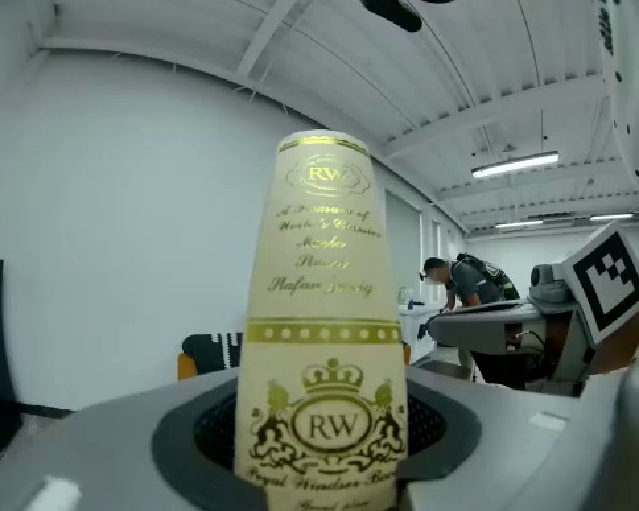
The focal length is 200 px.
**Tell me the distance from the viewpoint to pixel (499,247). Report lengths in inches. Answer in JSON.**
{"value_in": 164.3}

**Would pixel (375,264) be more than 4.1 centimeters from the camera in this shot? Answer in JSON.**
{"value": true}

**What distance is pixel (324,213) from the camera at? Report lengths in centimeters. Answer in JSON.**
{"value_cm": 8.5}

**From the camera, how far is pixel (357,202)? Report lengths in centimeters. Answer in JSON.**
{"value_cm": 9.1}

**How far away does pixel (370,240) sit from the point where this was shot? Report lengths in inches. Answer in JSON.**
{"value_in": 3.4}

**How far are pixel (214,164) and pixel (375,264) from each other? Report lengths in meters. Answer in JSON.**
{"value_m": 1.646}

